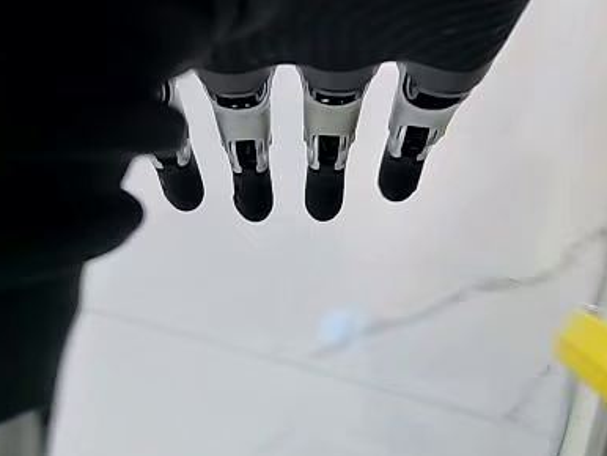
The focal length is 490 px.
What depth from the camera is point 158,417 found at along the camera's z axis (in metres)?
0.68

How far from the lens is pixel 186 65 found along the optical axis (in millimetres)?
68

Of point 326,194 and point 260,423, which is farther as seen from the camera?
point 260,423

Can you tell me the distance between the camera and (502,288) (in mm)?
563

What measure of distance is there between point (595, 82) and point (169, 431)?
26.40 inches

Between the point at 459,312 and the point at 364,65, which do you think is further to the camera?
the point at 459,312

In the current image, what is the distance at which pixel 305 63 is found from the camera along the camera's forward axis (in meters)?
0.10

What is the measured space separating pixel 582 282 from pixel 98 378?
0.65 m

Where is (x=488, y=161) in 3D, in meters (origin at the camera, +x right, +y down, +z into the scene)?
(0.205, -0.072, 0.572)

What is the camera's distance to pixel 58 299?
5.8 cm

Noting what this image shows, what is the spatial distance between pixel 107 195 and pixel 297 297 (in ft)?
1.89

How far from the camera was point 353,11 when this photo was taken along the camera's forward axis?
0.08 metres

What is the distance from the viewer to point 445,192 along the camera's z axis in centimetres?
58.4

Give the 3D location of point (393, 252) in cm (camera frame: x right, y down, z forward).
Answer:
(10.8, 3.0, 59.7)

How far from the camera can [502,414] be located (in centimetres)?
55.7

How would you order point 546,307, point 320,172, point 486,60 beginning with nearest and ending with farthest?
point 486,60 → point 320,172 → point 546,307

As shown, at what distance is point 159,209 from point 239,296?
168 mm

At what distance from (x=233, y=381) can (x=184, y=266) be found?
0.17m

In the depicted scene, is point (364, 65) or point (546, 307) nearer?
point (364, 65)

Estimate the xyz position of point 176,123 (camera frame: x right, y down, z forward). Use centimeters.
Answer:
(-1.8, -1.5, 7.2)

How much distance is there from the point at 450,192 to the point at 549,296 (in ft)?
0.51

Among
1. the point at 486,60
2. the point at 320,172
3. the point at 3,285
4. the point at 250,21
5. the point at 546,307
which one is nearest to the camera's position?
the point at 3,285

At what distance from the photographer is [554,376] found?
544 mm
